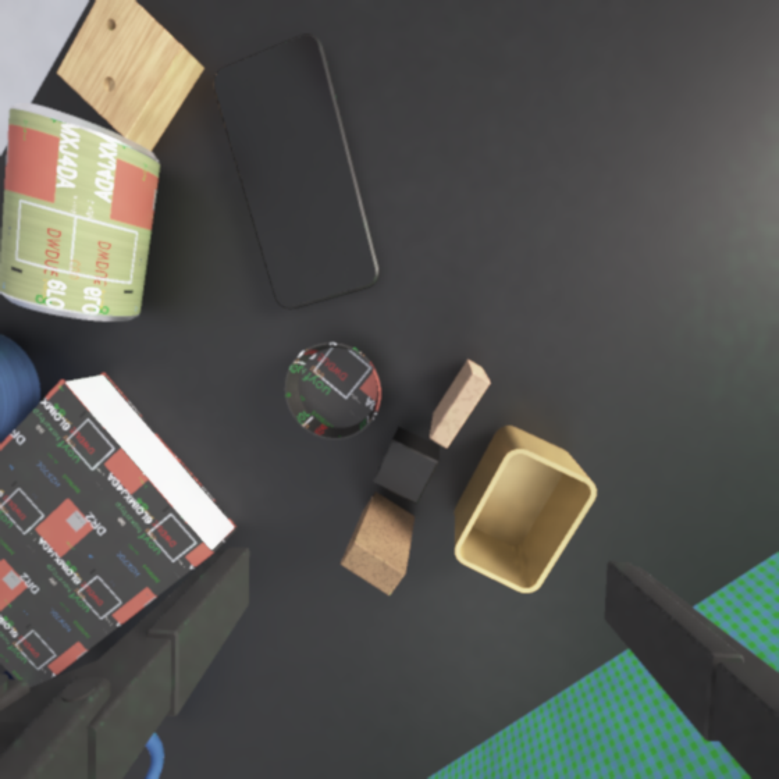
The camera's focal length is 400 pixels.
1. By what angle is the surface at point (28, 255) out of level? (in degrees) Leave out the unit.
6
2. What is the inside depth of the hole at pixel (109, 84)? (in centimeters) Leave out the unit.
0.4
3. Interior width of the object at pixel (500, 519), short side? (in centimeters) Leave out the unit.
5.1
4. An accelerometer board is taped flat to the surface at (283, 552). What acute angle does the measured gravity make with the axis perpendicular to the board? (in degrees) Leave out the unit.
0
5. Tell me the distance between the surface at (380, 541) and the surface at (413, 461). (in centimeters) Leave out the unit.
5.4
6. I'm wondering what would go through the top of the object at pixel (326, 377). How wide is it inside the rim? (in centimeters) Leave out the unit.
6.5
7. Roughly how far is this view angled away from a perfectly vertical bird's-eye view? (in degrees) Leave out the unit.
14
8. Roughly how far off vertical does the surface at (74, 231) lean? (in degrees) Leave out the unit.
51
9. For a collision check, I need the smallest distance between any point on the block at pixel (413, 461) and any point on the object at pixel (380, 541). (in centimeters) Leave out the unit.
2.1
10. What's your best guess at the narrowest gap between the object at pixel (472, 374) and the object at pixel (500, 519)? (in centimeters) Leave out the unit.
3.3
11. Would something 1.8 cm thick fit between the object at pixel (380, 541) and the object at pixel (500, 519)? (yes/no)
yes
